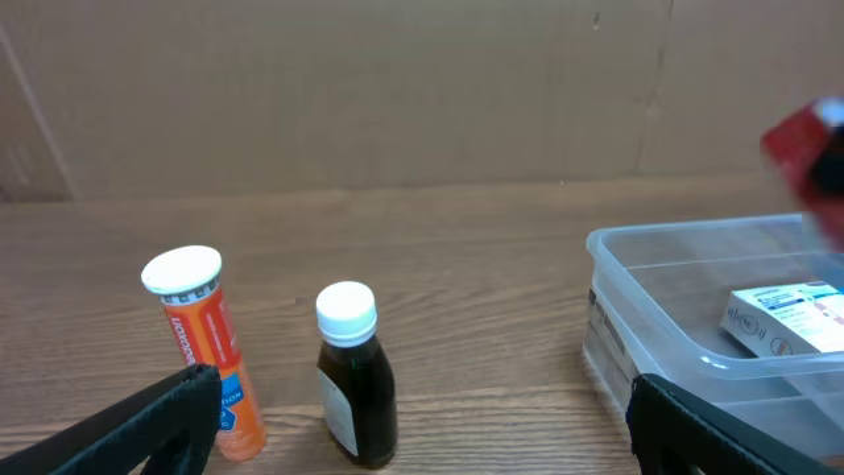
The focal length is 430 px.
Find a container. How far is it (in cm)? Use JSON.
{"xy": [180, 276], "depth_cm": 19.5}
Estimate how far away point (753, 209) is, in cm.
54.2
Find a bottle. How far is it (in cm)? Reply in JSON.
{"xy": [356, 374], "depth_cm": 22.0}
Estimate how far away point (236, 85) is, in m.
0.533
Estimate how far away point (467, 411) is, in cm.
28.9
